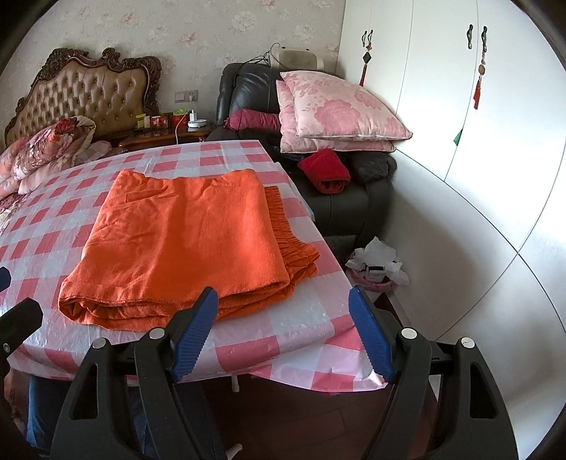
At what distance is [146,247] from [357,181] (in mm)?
892

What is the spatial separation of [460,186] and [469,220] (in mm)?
125

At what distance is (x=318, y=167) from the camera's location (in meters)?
0.833

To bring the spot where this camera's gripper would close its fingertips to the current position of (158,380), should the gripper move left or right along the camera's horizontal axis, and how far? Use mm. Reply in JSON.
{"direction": "left", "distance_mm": 38}

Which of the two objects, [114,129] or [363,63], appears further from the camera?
[114,129]

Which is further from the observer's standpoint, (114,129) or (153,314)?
(114,129)

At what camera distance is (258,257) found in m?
0.197

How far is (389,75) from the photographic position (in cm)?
79.8

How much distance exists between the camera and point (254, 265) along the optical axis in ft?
0.629

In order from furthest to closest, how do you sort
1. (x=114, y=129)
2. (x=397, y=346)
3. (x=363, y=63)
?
(x=114, y=129) > (x=363, y=63) > (x=397, y=346)

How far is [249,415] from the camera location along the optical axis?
567 millimetres

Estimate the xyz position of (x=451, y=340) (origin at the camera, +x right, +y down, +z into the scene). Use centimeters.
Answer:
(65.3, 40.7, 59.3)

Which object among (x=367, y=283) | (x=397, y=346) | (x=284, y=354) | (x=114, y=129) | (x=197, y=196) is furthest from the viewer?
(x=114, y=129)

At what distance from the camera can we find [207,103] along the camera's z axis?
4.232 ft

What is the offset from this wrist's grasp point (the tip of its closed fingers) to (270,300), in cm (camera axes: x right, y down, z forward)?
(-1.3, 2.4, 6.8)

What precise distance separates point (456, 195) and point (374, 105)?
0.518 m

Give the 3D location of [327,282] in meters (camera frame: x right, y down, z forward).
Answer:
(0.049, 0.052, 0.237)

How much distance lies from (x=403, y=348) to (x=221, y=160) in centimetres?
49.6

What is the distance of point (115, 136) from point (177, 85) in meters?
0.583

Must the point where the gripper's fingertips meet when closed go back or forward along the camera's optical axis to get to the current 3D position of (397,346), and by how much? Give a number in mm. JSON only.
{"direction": "back", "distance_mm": 63}

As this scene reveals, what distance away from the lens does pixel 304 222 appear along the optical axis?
0.321 m

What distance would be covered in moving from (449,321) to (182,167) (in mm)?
1006

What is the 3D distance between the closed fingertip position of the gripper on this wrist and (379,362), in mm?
72

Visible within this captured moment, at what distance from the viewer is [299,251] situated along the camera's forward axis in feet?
0.720

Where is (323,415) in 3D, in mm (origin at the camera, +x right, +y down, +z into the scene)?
(144, 655, 589)

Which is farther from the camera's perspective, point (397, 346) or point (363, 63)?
point (363, 63)

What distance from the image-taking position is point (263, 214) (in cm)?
24.3
